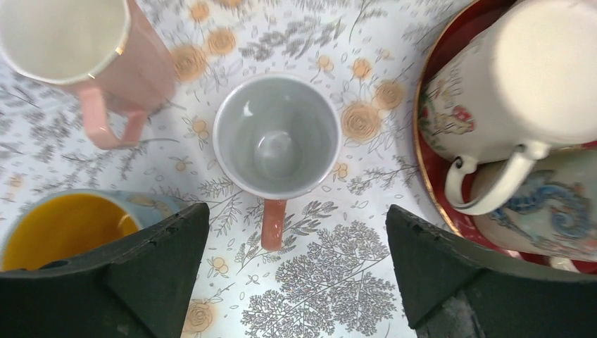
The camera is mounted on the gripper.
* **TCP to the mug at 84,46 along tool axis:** 12.2 cm
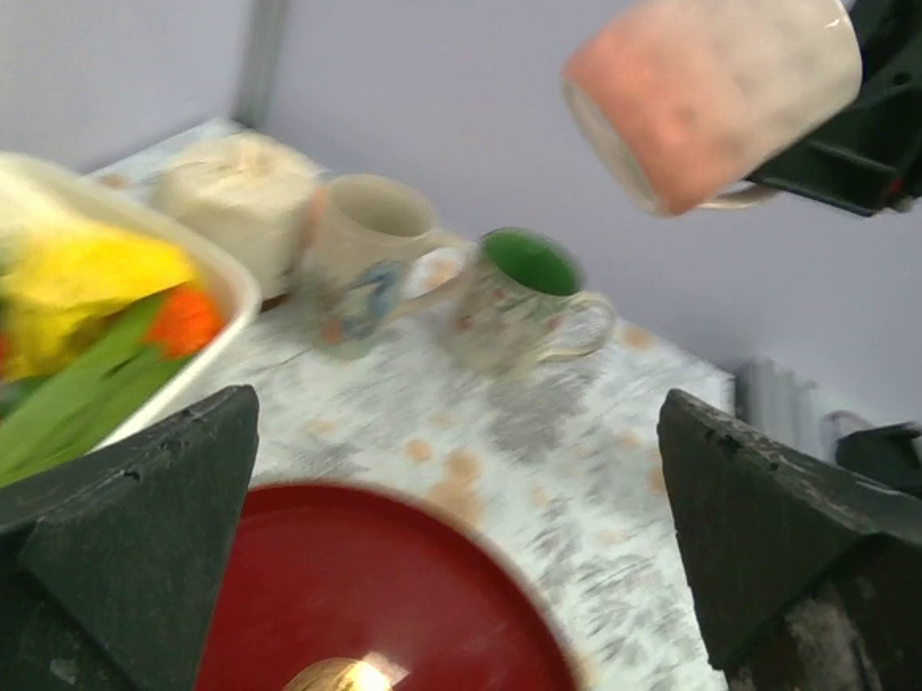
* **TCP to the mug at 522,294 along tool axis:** 31.0 cm
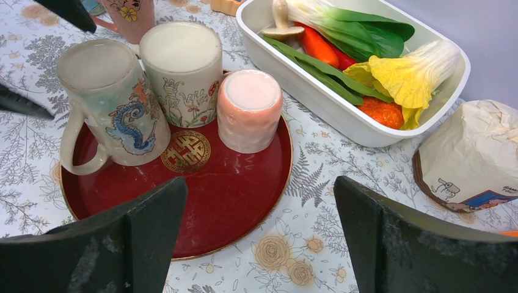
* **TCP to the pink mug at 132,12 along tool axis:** 35.2 cm
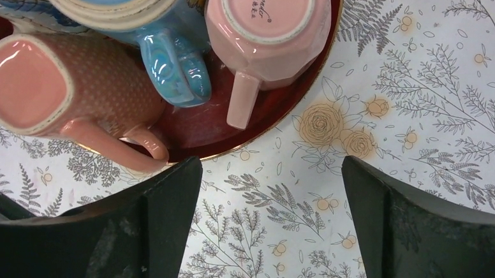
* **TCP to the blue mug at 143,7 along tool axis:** 5.0 cm
